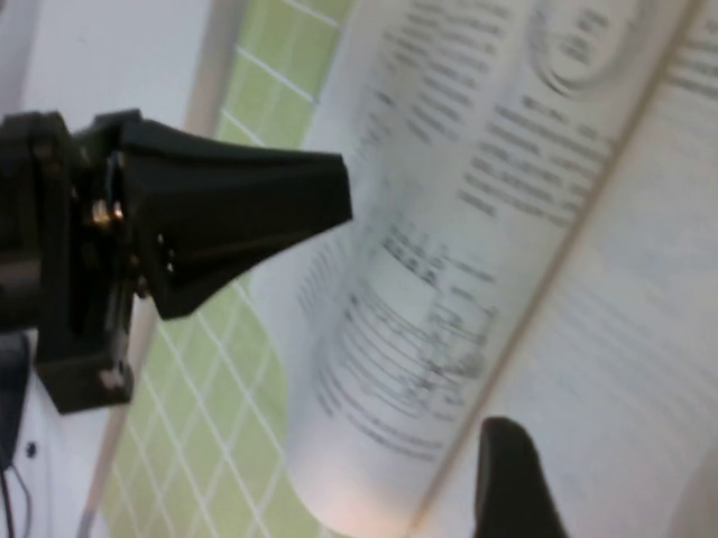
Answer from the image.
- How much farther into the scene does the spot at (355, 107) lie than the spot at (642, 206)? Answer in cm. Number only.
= 13.1
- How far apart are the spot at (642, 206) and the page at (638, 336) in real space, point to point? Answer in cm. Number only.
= 3.8
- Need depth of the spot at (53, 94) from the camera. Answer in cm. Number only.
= 90.3
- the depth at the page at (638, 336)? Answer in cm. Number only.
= 19.9
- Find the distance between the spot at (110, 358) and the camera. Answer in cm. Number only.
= 18.1
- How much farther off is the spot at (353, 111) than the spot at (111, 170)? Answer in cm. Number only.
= 11.4
